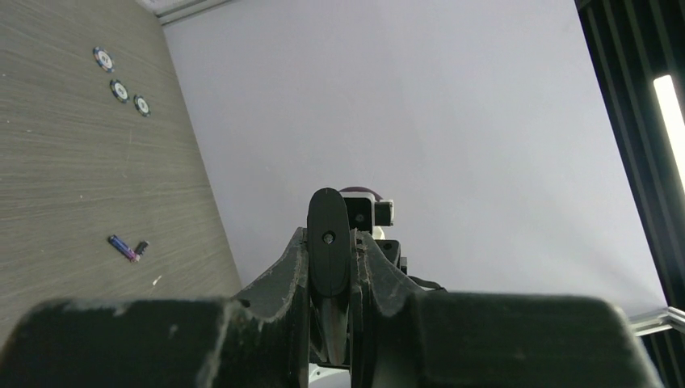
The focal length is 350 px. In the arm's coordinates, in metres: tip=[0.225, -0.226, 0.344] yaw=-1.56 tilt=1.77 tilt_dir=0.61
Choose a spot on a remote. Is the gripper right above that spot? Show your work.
Remote: at (328, 242)
Spot straight below the gripper: left of the image
Error right in the image ~ -0.010 m (measured parallel to the ground, though from here the point appears right of the landing spot)
Error up in the image ~ -0.032 m
Image right, in the arm's axes = (cos(yaw), sin(yaw)) = (cos(-1.56), sin(-1.56)) = (0.011, -1.000)
Image up, in the arm's axes = (-sin(yaw), cos(yaw)) = (1.000, 0.011)
Move = error right * image right + error up * image up = -0.010 * (0.011, -1.000) + (-0.032) * (1.000, 0.011) = (-0.032, 0.010) m
New position = tip + move = (0.225, -0.226) + (-0.032, 0.010) = (0.193, -0.216) m
Distance to move = sqrt((-0.032)**2 + 0.010**2) = 0.034 m
Lined up (within 0.02 m)? 0.034 >= 0.02, so no
